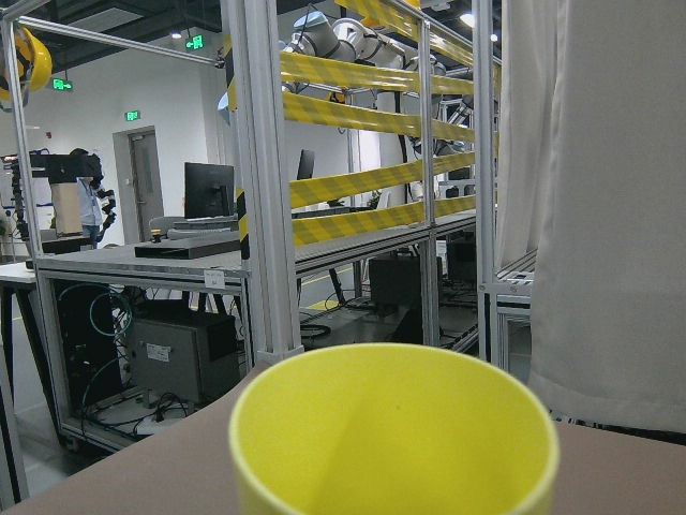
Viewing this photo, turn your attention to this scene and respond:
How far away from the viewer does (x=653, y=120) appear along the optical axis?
782mm

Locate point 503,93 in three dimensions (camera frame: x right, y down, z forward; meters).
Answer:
(0.363, -0.375, 1.127)

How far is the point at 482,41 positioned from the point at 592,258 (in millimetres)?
446

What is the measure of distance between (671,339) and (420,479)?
826mm

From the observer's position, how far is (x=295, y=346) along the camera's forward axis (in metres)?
0.521

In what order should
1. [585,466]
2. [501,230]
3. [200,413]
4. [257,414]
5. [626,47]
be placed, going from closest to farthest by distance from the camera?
[257,414] < [585,466] < [200,413] < [626,47] < [501,230]

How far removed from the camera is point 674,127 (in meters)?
0.767

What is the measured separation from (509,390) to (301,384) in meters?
0.056

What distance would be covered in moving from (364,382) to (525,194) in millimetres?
1125

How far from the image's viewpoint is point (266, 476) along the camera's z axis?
126mm

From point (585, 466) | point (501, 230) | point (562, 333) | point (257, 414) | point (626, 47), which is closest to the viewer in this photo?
point (257, 414)

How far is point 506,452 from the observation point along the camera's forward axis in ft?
0.420

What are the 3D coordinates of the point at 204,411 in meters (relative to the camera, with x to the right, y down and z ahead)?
(-0.120, 0.131, 0.430)

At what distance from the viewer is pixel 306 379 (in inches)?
5.54

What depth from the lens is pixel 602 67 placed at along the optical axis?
80.5 centimetres

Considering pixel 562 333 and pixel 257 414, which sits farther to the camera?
pixel 562 333

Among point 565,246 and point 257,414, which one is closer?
point 257,414

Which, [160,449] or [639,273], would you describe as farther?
[639,273]

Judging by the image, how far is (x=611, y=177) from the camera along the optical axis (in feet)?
2.698

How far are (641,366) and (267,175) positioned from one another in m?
0.715

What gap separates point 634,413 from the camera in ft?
2.766

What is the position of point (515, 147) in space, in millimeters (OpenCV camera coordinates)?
(393, -256, 1137)

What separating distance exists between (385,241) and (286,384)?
1733mm
